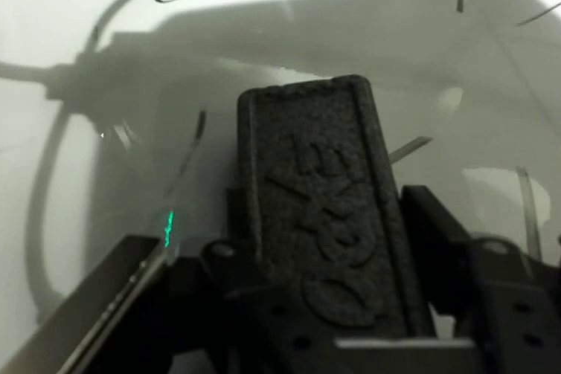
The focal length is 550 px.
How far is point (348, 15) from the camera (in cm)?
31.4
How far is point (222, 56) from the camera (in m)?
0.290
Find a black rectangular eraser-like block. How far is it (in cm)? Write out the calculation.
Position in the image: (332, 246)
Edge pixels: (252, 235), (397, 198)
Span in pixels = √((397 − 252)² + (235 − 198)²) = 150 px
True span ≈ 4.1 cm
Depth = focal length × true span / span in pixels = 550 × 4.1 / 150 = 15.0 cm
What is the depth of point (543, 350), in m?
0.086
